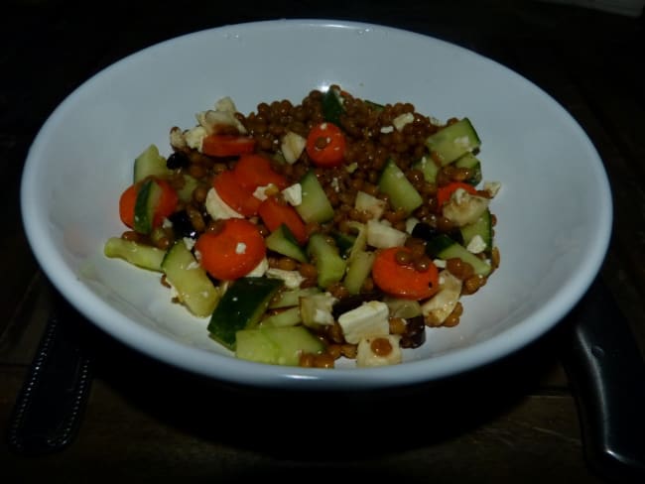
Q1. How wide do my fingers need to spread to hold the carrot slice at pixel (x=231, y=249), in cm?
A1. About 2.0 cm.

Q2. The diced vegetable at pixel (x=276, y=345): how long, in cm?
A2. About 2.3 cm.

